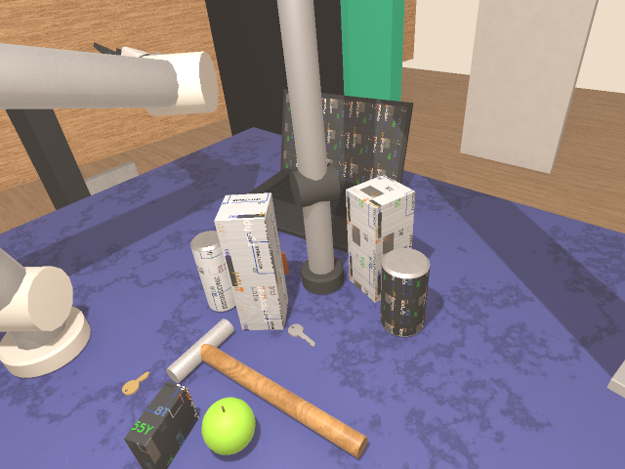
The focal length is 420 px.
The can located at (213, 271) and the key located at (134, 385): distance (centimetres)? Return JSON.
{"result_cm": 19.3}
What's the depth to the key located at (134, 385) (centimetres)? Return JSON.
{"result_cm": 59.2}
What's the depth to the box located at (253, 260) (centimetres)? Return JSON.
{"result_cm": 58.0}
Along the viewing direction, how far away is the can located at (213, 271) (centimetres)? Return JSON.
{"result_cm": 64.8}
